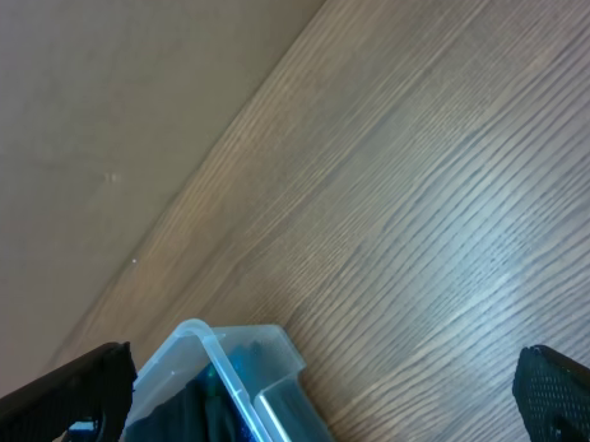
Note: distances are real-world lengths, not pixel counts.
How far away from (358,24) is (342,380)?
41.0cm

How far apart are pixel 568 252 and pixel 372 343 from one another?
21.1cm

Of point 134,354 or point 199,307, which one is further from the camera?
point 134,354

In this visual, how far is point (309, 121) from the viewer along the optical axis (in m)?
0.508

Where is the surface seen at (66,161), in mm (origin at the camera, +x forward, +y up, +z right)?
(494, 69, -262)

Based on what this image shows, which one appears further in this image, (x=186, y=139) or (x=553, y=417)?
(x=186, y=139)

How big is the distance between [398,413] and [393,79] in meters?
0.357

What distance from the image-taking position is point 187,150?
1.906ft

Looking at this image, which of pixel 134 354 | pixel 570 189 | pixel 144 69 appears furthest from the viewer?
pixel 134 354

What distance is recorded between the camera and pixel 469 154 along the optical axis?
399mm

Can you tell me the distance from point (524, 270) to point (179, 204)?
46.5 centimetres

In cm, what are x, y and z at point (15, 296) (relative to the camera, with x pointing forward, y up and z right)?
(60.4, -10.5, -38.9)

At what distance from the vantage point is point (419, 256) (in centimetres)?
42.0

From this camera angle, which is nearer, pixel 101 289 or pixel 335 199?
pixel 335 199

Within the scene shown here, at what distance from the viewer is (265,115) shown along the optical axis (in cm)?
54.6

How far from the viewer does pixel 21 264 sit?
1.863 feet

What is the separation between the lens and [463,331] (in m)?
0.391

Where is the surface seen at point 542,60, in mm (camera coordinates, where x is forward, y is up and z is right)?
(369, 151, 233)

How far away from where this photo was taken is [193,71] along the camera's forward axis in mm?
497

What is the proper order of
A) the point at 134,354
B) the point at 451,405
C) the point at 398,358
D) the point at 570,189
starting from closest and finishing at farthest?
the point at 570,189 < the point at 451,405 < the point at 398,358 < the point at 134,354

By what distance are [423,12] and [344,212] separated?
23.5 cm

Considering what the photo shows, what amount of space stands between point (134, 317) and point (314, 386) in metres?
0.328

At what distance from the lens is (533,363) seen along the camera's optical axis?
0.085 m
